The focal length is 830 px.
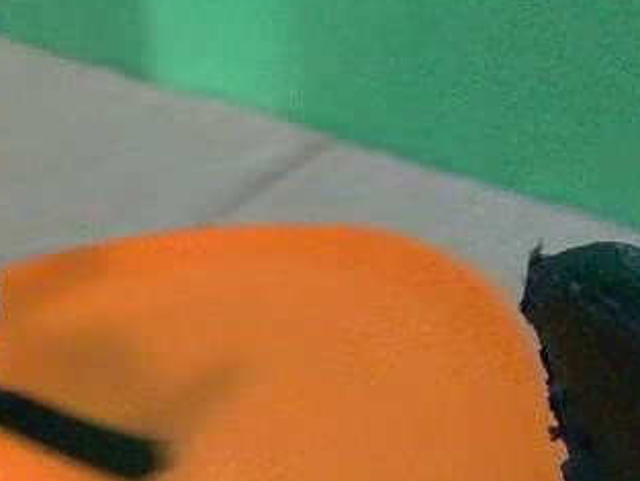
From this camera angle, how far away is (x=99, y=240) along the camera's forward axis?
357 millimetres

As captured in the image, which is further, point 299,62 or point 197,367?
point 299,62

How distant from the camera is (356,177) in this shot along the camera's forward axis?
0.398 metres

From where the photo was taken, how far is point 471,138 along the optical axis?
15.11 inches

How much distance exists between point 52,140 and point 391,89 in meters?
0.186

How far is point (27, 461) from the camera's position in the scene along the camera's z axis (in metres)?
0.246

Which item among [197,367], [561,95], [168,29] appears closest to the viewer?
[197,367]

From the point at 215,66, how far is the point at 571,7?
0.663 ft

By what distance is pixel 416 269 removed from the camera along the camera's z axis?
0.310 metres

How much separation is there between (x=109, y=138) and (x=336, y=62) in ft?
0.423

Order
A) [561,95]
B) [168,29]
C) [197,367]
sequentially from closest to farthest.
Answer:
1. [197,367]
2. [561,95]
3. [168,29]

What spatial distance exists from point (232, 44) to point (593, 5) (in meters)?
0.193

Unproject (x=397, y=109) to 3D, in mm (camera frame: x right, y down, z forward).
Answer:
(36, -62, 399)

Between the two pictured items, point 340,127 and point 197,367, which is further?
point 340,127

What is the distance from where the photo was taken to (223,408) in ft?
0.863

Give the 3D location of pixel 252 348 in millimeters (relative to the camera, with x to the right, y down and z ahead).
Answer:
(-24, 37, 284)

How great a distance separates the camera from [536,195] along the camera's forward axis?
37.7 cm

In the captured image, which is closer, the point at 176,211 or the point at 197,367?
the point at 197,367

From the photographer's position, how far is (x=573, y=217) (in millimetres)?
366

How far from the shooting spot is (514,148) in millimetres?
373

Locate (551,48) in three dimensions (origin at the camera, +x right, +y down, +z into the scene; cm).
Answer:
(9.0, -7.7, 34.2)

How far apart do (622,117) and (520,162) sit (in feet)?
0.160

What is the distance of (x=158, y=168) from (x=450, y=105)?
143 millimetres
